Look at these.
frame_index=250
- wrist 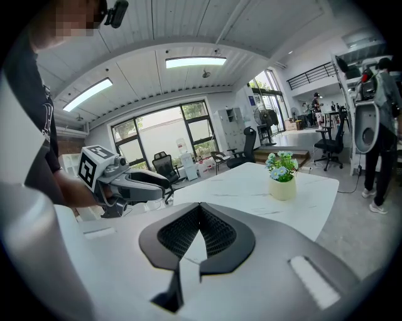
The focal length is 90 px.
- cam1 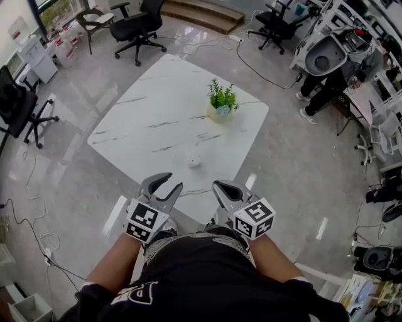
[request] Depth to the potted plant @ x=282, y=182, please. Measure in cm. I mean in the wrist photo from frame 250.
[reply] 29
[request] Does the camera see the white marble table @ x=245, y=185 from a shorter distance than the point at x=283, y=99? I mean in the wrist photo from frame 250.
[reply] Yes
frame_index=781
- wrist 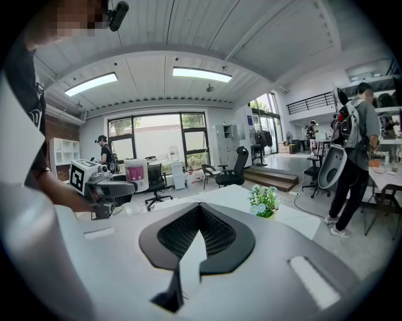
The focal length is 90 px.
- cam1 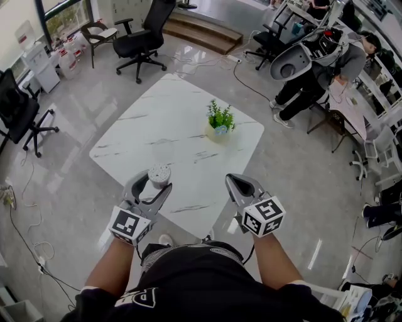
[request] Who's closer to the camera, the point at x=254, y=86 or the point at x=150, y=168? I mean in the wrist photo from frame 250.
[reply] point at x=150, y=168
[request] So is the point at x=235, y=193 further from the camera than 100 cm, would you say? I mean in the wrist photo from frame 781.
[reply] No
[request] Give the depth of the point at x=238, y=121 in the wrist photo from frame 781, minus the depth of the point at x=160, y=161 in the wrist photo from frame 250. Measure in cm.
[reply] 142
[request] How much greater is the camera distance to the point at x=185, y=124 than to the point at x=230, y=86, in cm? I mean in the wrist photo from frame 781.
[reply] 94
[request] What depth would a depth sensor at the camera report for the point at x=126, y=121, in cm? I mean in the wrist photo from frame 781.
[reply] 262
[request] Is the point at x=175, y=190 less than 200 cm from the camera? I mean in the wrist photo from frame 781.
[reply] No
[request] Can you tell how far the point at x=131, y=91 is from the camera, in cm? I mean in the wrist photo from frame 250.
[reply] 185
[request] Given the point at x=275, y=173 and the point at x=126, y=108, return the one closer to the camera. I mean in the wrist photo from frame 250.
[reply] point at x=275, y=173
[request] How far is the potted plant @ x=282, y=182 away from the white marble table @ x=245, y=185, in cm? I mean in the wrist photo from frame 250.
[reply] 23
